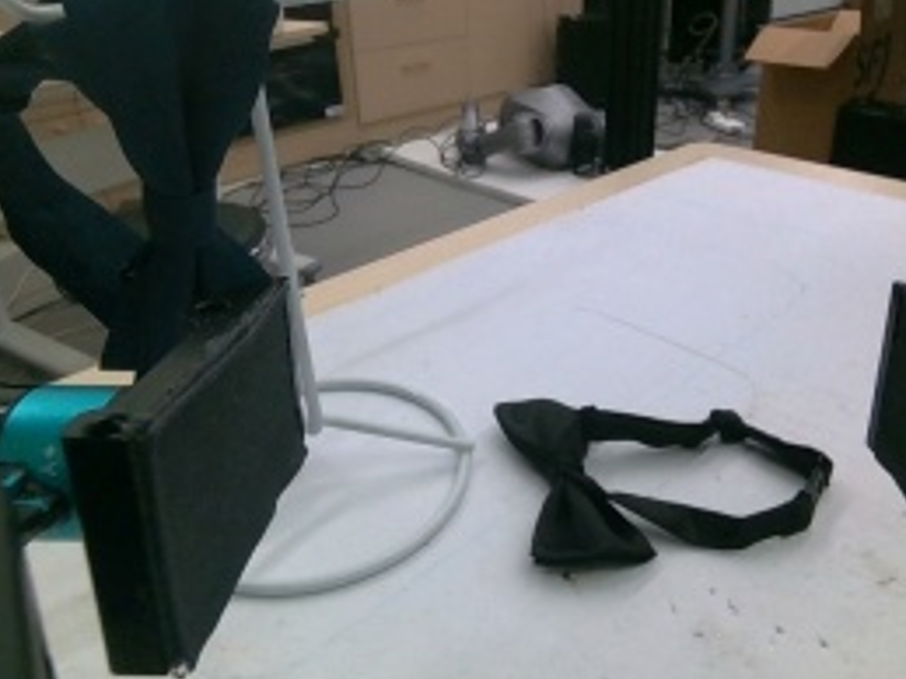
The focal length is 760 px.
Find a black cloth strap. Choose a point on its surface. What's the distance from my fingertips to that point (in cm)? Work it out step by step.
Where the fingertips would meet: at (576, 336), depth ≈ 11.4 cm
Black cloth strap: at (585, 537), depth ≈ 28.1 cm
Ahead = object depth - fingertip depth = 28.1 - 11.4 = 16.7 cm
Right of the fingertips ≈ 1.8 cm
Down from the fingertips ≈ 8.6 cm
Total distance = √(ahead² + right² + down²) = √(16.7² + 1.8² + 8.6²) = 18.9 cm
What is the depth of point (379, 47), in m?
2.943
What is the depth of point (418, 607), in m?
0.269
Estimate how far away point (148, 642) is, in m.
0.067
